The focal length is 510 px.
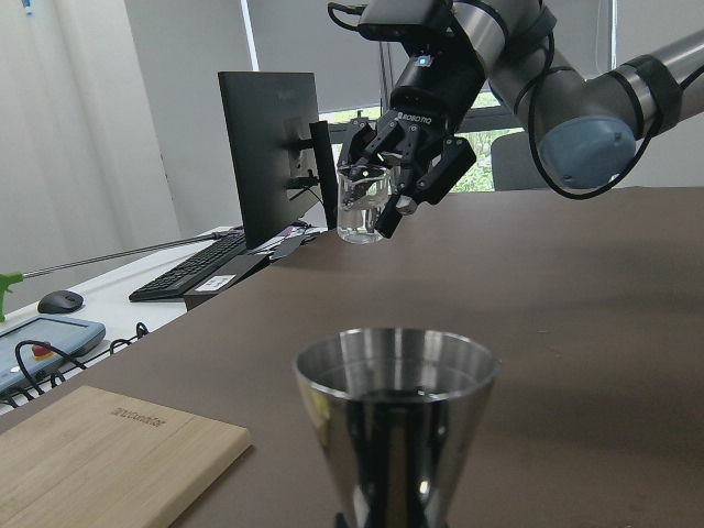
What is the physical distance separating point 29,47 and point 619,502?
2.69m

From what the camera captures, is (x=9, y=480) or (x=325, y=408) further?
(x=9, y=480)

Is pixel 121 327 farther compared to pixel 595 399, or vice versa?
pixel 121 327

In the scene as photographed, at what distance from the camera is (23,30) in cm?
217.6

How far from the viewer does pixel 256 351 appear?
24.57 inches

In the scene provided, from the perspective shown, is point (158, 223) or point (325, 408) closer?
point (325, 408)

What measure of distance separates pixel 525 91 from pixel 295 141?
0.72 m

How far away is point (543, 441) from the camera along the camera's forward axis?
0.41 m

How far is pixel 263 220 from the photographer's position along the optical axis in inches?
38.96

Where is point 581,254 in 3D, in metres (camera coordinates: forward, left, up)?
(0.789, -0.353, 0.019)

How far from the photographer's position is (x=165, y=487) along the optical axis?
392 mm

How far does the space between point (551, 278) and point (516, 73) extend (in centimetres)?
31.8

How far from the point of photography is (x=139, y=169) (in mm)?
2343

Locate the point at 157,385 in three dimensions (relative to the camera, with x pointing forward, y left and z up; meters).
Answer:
(0.578, 0.220, -0.134)

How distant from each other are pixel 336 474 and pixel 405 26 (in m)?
0.37

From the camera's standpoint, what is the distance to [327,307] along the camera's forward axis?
28.54 inches

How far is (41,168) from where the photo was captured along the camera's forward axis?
248.0 centimetres

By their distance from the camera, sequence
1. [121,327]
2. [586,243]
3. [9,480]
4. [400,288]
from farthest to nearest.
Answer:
[121,327] > [586,243] > [400,288] > [9,480]

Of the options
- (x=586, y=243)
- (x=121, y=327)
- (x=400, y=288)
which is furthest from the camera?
(x=121, y=327)

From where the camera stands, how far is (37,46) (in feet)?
7.11

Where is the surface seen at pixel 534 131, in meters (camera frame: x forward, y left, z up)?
(0.515, -0.183, 0.136)

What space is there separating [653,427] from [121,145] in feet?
7.93

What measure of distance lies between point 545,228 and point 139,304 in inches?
33.92
